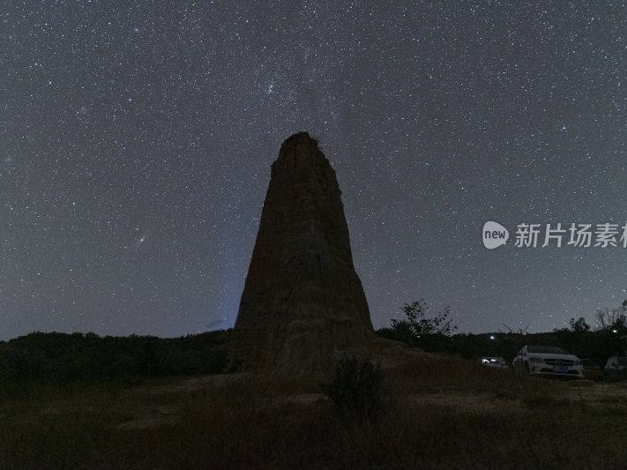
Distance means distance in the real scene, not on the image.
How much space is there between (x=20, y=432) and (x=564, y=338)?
1738 inches

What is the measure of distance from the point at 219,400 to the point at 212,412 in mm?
524

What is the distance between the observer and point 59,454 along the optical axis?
21.3 feet

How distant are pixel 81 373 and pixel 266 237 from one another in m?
12.7

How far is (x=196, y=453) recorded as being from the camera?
5.08 meters

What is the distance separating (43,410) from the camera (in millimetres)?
11057

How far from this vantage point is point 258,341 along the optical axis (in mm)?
21107

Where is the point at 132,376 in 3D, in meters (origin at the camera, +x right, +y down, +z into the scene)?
(-9.94, 7.77, 21.22)

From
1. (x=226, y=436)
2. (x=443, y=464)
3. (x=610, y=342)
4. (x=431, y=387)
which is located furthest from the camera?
(x=610, y=342)

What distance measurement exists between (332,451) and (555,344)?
139 ft

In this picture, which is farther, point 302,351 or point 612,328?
point 612,328

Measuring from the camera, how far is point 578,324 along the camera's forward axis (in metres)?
44.5

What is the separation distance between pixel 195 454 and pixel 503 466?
381cm

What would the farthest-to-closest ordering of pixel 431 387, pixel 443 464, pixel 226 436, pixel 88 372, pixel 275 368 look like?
pixel 88 372 → pixel 275 368 → pixel 431 387 → pixel 226 436 → pixel 443 464

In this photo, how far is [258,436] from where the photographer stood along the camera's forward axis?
5461 millimetres

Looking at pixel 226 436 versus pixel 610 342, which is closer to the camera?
pixel 226 436

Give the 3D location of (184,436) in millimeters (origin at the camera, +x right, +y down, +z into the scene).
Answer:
(-1965, 3078, 5871)

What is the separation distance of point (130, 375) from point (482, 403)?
19743mm

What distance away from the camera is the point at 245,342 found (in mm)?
21697

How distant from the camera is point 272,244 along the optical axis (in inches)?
921

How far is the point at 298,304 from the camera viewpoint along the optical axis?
18.3m

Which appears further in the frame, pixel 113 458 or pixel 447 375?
pixel 447 375

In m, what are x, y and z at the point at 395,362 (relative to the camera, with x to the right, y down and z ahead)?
(3.52, 5.47, 16.11)
